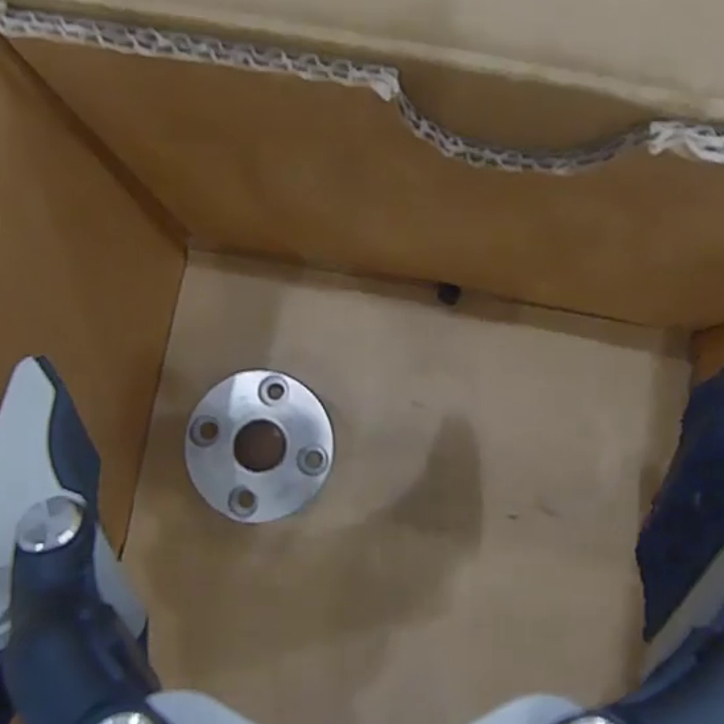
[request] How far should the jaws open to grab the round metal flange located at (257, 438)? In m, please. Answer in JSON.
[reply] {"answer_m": 0.06}
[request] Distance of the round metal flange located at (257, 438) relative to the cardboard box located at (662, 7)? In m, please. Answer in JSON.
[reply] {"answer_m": 0.20}
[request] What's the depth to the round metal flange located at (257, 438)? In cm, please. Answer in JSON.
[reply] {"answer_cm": 25}
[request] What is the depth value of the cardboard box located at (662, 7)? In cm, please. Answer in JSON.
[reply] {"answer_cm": 11}
